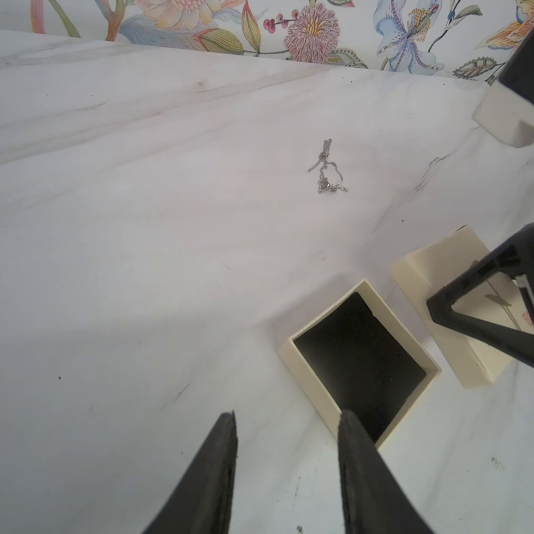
How far to the side of the end effector does the open box at 361,360 lie?
=> 5.4 centimetres to the right.
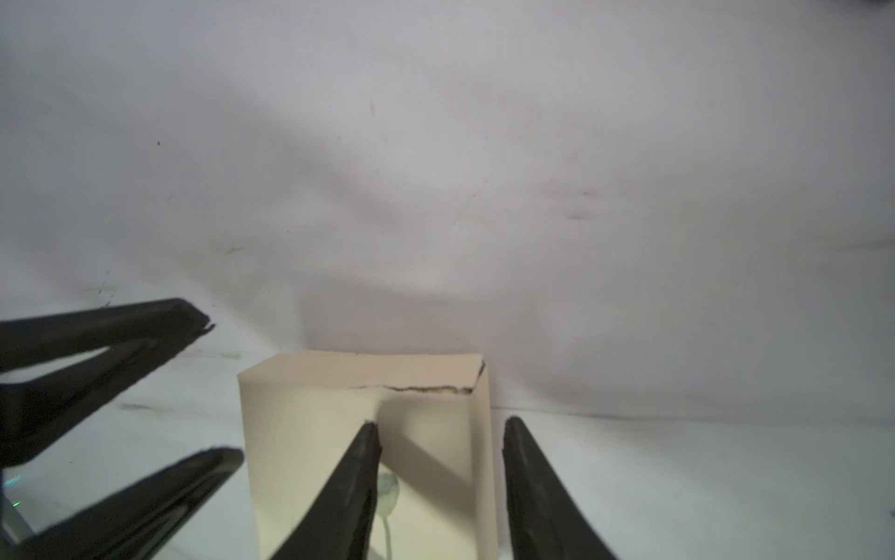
How far to the side of the end effector does the box at 313,439 lie?
=> 4.1 centimetres to the left.
